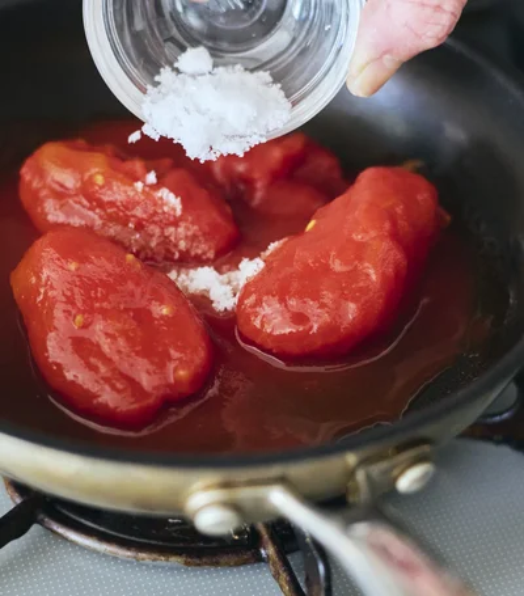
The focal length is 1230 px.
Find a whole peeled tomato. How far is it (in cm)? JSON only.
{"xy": [127, 201], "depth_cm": 37.3}
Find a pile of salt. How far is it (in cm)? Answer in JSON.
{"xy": [212, 106], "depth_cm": 36.6}
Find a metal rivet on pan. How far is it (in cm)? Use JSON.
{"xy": [216, 519], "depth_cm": 27.6}
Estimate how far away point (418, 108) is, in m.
0.408
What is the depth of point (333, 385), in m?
0.344
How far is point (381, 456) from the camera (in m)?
0.283
